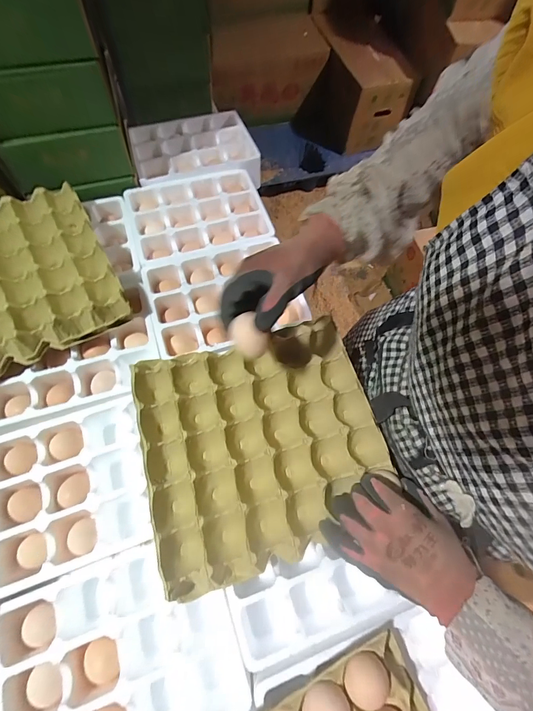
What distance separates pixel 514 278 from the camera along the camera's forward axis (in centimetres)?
19.2

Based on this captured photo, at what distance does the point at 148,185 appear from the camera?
66.4 cm

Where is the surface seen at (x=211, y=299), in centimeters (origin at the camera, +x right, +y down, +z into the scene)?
(-9.4, -9.6, 58.7)

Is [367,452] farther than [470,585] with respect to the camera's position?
Yes

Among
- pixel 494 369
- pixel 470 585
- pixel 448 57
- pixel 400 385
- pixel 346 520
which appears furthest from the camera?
pixel 448 57

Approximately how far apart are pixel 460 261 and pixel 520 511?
16.3 cm

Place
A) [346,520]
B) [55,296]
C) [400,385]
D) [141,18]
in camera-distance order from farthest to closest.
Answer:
1. [141,18]
2. [55,296]
3. [400,385]
4. [346,520]

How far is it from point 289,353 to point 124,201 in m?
0.436

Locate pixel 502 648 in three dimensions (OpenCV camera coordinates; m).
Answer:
(0.180, 0.223, 0.259)

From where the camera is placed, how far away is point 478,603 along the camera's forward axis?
0.942 feet

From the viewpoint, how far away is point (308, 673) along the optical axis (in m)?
0.360

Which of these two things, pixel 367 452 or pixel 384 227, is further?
pixel 367 452

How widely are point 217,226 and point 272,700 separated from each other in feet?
2.199

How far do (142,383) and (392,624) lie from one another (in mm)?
411

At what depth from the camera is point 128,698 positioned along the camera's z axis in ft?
1.139

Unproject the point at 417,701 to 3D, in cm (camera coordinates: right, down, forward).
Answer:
(15.5, 35.4, 34.9)

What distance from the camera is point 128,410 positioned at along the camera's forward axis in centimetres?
47.3

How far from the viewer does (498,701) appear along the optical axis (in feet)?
0.872

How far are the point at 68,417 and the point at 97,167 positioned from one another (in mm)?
465

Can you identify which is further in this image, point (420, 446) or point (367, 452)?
point (367, 452)

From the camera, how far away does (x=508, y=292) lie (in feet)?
0.646

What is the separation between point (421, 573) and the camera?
0.311 meters

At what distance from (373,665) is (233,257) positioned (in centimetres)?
57.4
